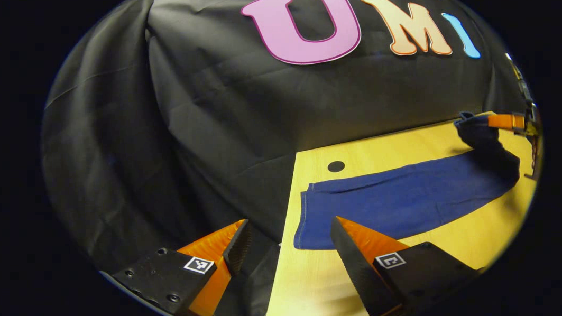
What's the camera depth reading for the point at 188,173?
562 mm
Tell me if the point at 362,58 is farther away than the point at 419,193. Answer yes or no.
yes
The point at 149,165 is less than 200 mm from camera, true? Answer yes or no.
no
